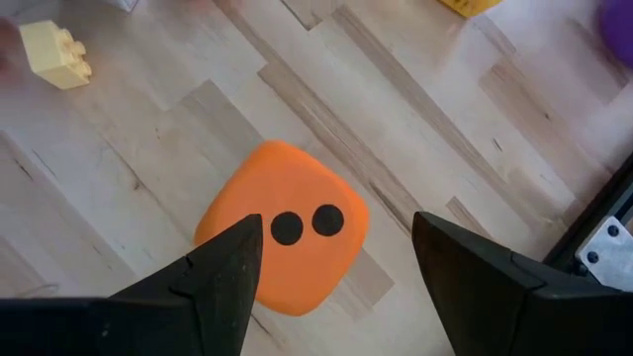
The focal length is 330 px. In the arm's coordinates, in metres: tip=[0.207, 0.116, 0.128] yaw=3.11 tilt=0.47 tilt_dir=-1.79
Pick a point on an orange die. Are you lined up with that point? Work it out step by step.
Orange die: pixel (282, 237)
Where the gripper would land: (323, 223)
Offset right in the picture ≈ -0.022 m
Offset up in the picture ≈ -0.007 m
Picture right, in the arm's axes = (cos(yaw), sin(yaw)) = (cos(3.11), sin(3.11)) = (-1.000, 0.032)
Picture up, in the arm's axes = (-sin(yaw), cos(yaw)) = (-0.032, -1.000)
Move = offset right × picture right + offset up × picture up = -0.022 × (-1.000, 0.032) + (-0.007) × (-0.032, -1.000) = (0.022, 0.006) m
New position = tip + move = (0.207, 0.116) + (0.022, 0.006) = (0.229, 0.122) m
Distance to move = √(0.022² + 0.006²) = 0.023 m
Lined up (within 0.02 m)? 0.023 ≥ 0.02, so no
